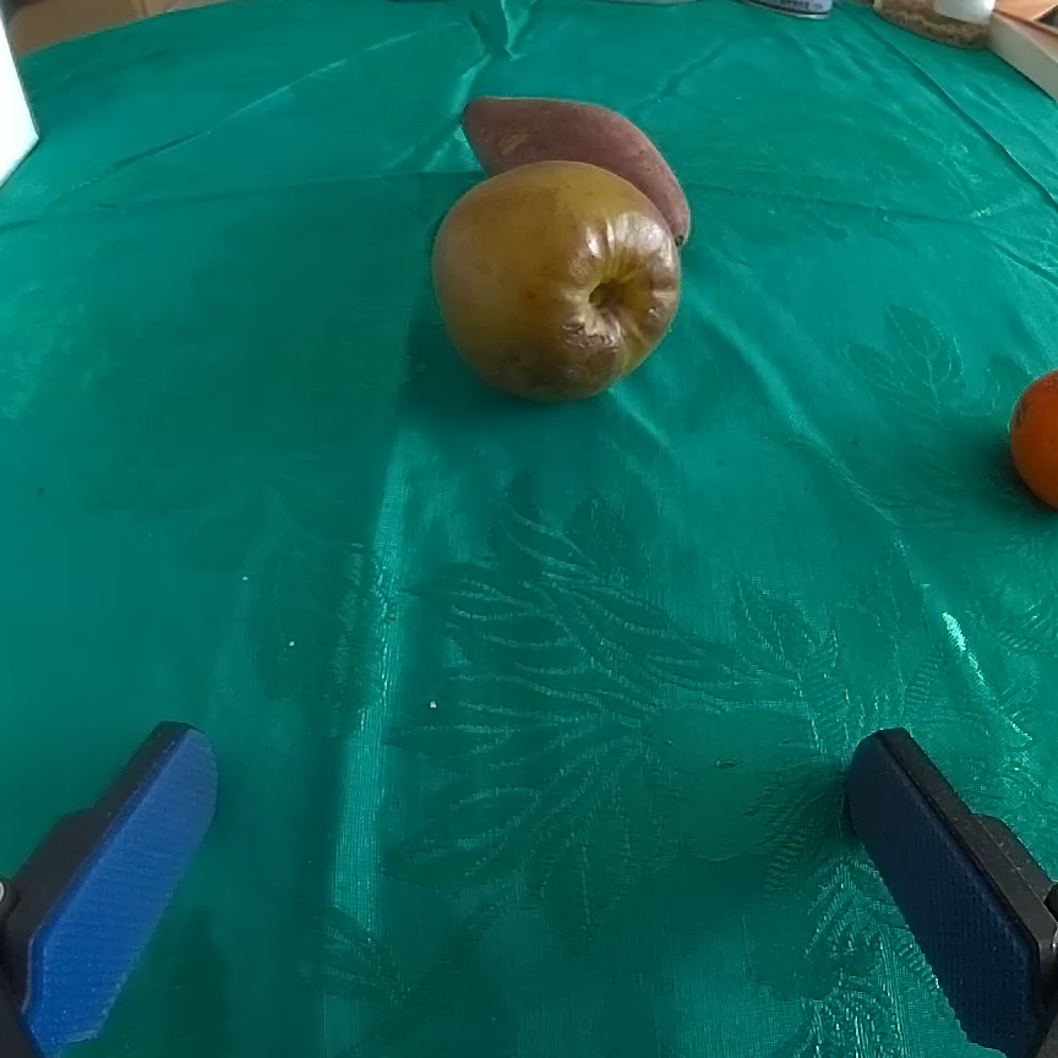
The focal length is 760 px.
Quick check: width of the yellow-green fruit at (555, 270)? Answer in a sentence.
That'd be about 45 millimetres.
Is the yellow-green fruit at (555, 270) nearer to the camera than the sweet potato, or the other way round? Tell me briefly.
Should be the yellow-green fruit.
